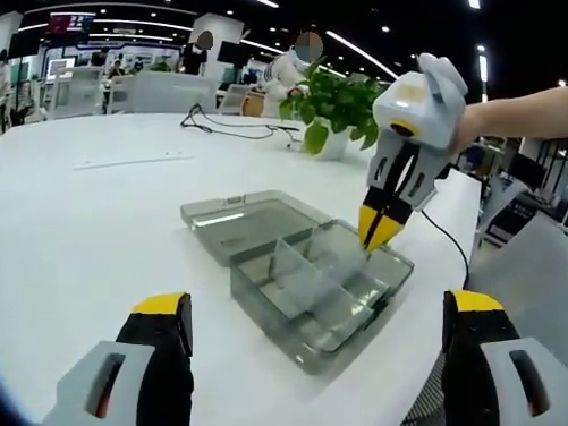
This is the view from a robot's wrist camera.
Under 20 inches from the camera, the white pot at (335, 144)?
No

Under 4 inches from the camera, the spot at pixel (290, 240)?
No

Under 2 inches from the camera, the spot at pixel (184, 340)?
No

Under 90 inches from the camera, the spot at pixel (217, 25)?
No

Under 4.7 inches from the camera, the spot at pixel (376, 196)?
No

